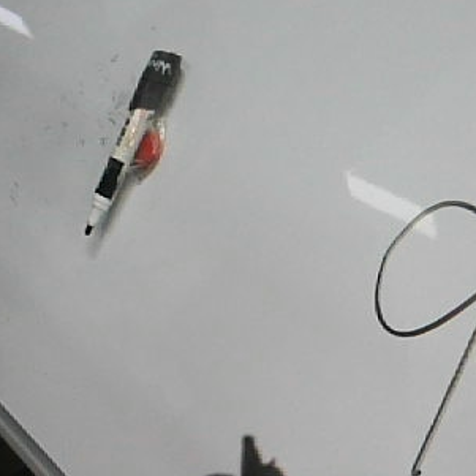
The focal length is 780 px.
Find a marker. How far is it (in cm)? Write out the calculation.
Location: (158, 79)
Edges: (87, 222), (171, 53)
Apparent size = sqrt((171 - 87)^2 + (222 - 53)^2) = 189 px
Actual size: about 13.4 cm
Distance from the camera = focal length * actual size / apparent size = 780 * 13.4 / 189 = 55.3 cm
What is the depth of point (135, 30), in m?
0.588
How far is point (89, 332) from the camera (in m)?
0.576
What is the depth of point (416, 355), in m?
0.421
